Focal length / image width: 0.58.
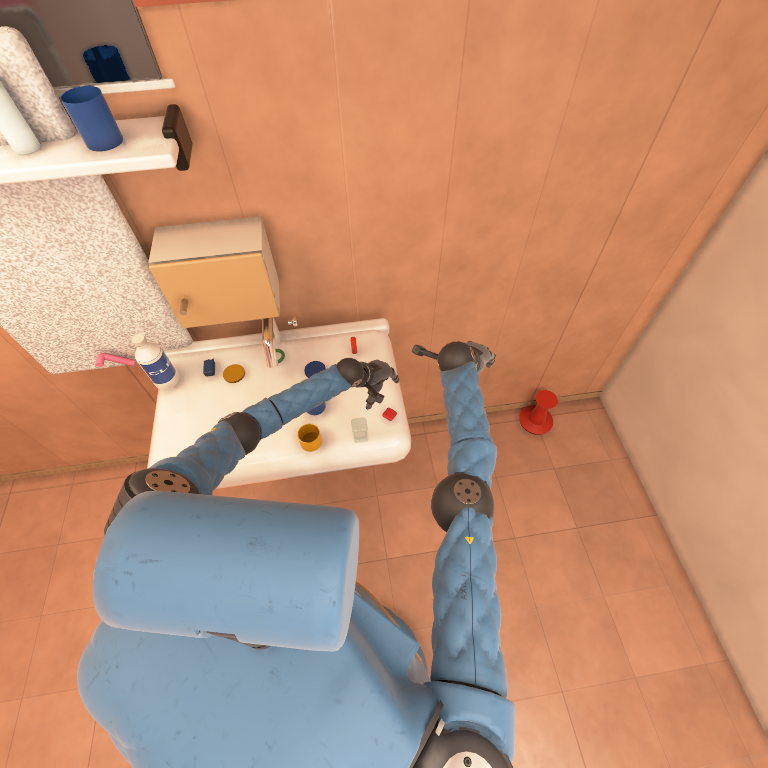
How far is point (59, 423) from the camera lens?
6.629ft

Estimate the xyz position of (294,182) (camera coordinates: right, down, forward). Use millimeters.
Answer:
(-246, -554, 1273)

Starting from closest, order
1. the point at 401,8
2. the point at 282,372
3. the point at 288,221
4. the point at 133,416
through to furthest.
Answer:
1. the point at 401,8
2. the point at 288,221
3. the point at 282,372
4. the point at 133,416

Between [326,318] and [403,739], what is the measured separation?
143.3 cm

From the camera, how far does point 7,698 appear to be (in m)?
1.82

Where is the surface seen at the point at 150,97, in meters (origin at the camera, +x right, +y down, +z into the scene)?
(-0.531, -0.651, 1.053)

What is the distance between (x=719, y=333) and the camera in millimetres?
1695

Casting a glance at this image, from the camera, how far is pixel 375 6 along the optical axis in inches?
38.51

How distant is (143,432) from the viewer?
2180 mm

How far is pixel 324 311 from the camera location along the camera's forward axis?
5.588ft

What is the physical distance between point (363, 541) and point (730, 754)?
156.8 cm

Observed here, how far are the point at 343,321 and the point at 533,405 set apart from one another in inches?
50.42

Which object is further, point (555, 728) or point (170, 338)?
point (555, 728)

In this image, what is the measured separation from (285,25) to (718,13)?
39.66 inches

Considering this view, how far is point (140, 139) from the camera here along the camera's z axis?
3.336 ft

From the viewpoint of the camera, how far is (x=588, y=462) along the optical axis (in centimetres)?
235.2

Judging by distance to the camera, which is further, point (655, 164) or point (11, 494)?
point (11, 494)

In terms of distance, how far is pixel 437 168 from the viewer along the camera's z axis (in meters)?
1.30

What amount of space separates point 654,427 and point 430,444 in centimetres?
104.9

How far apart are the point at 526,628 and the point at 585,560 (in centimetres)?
41.4

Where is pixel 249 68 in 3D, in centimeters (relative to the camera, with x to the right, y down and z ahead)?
(-30.1, -70.5, 103.6)

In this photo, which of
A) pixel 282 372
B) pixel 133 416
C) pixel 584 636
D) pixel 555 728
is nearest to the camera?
pixel 282 372

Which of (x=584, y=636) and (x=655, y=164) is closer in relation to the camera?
(x=655, y=164)
